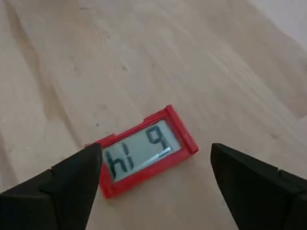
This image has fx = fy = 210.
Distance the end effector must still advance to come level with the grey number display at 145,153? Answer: 15 millimetres
